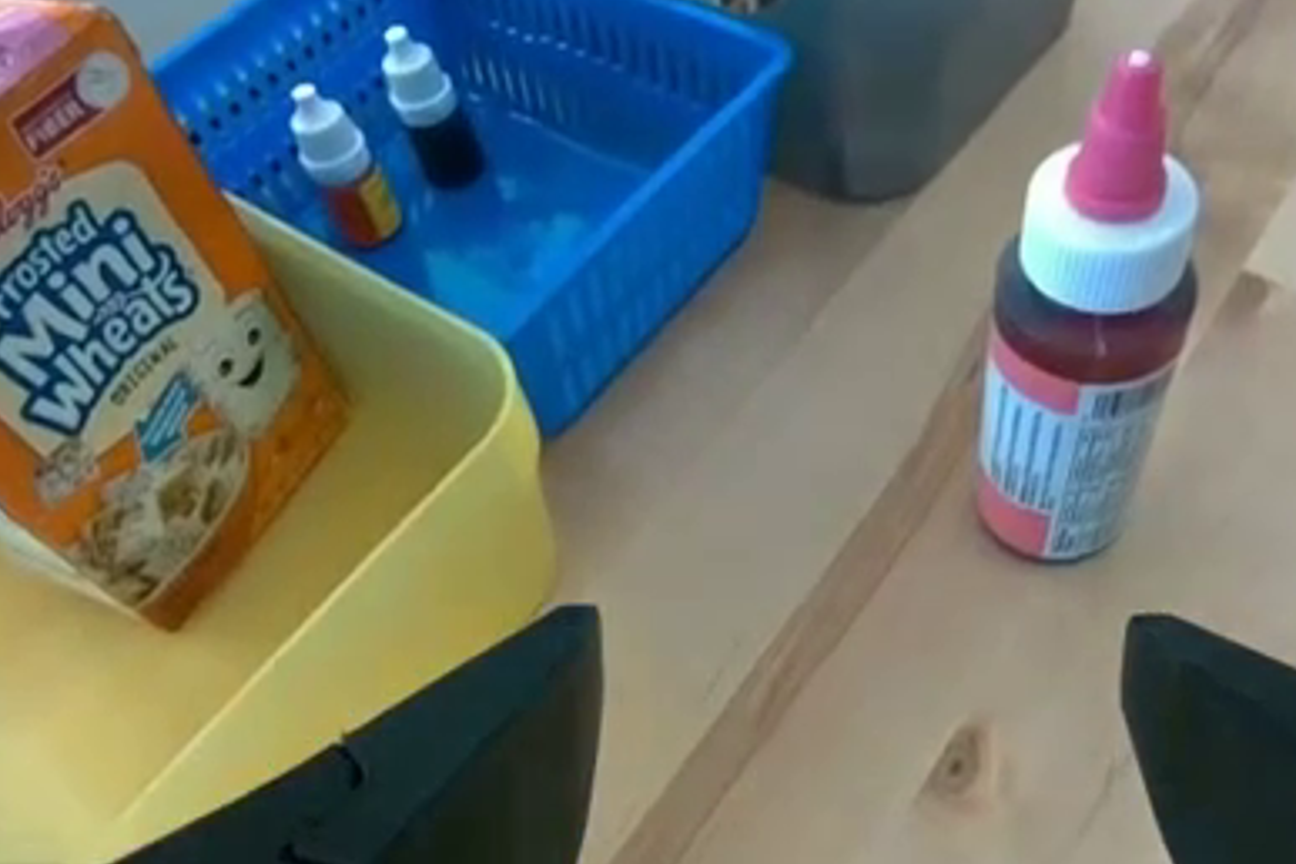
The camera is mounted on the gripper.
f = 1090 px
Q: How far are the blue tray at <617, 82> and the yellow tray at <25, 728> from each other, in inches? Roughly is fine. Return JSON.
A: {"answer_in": 9}
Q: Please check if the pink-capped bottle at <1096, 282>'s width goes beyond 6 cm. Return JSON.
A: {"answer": false}
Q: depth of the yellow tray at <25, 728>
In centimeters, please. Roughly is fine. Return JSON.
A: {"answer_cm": 25}
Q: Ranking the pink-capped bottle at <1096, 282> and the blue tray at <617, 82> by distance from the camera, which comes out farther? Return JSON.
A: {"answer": "blue tray"}
